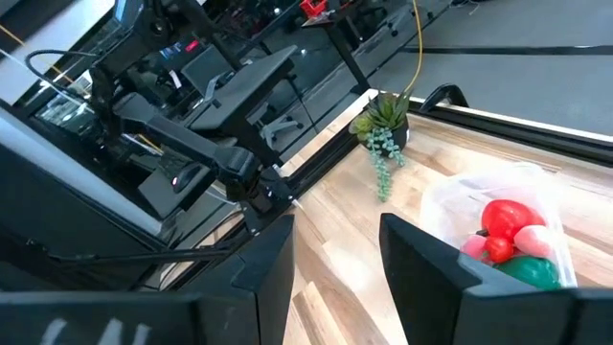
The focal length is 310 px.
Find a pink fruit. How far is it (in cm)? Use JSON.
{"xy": [533, 240], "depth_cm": 28.9}
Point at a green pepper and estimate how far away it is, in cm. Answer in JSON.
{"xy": [533, 269], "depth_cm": 28.3}
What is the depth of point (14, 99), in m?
2.73
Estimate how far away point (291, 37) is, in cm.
355.8
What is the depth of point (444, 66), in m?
2.52
